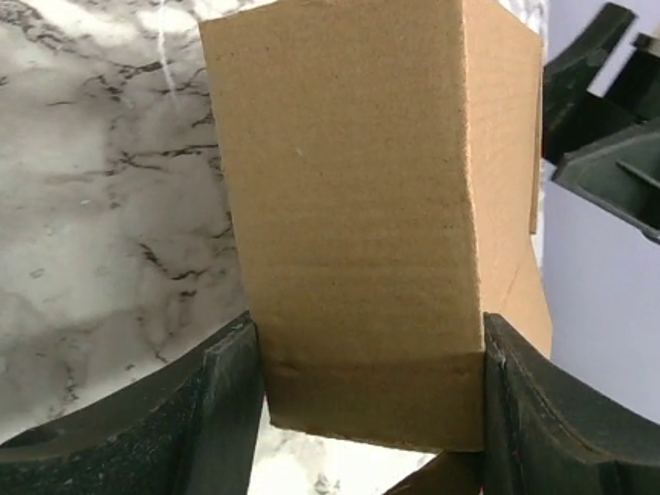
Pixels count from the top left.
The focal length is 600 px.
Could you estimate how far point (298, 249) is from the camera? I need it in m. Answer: 0.125 m
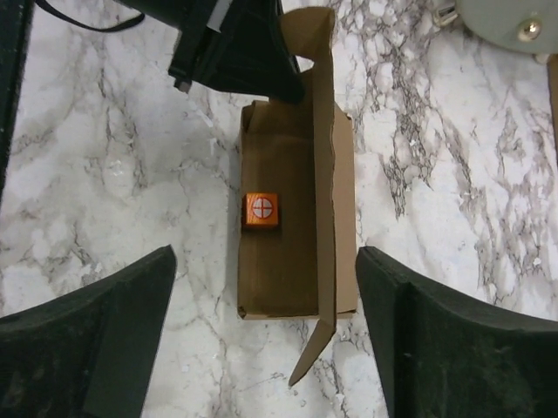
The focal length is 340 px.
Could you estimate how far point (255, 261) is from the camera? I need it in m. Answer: 0.325 m
